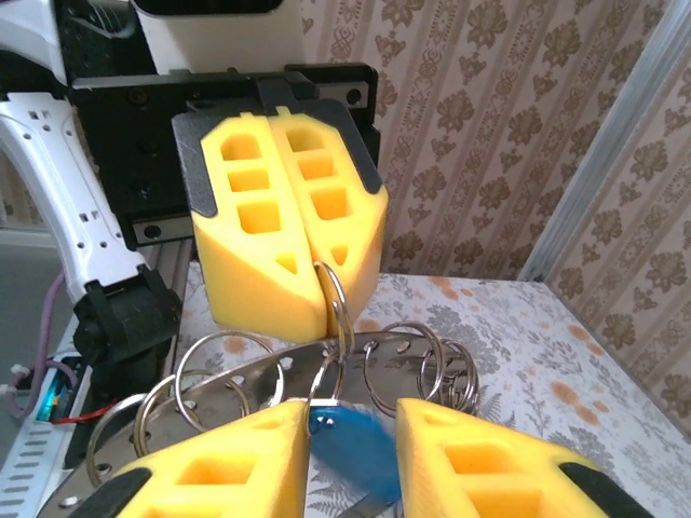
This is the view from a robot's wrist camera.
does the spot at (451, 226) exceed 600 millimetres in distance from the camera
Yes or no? yes
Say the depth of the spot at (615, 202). 784 millimetres
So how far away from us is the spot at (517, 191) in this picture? 827 millimetres
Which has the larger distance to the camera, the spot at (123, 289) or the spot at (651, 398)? the spot at (651, 398)
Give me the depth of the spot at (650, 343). 708 millimetres
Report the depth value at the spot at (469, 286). 807 millimetres
